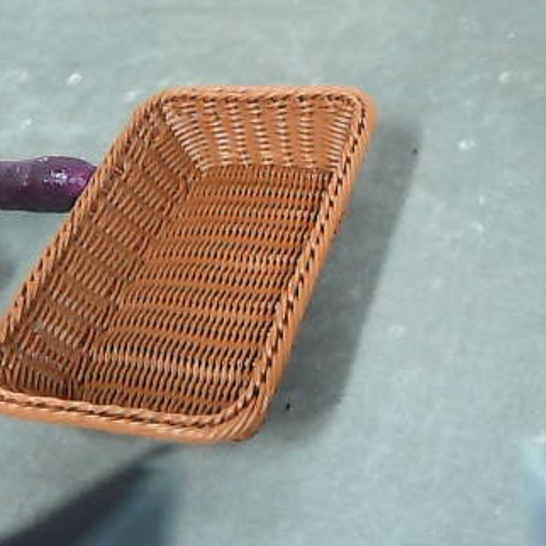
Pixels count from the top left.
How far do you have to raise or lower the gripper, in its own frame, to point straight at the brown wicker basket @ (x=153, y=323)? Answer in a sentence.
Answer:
The gripper's vertical error to the brown wicker basket @ (x=153, y=323), expressed in its own frame, is 12.1 cm down.
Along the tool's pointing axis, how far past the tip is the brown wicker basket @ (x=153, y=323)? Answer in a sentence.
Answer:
The remaining forward travel before the fingers are even with the brown wicker basket @ (x=153, y=323) is 36.5 cm.
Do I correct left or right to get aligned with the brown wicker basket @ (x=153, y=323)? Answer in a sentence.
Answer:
In this image, the brown wicker basket @ (x=153, y=323) sits on the gripper's left.
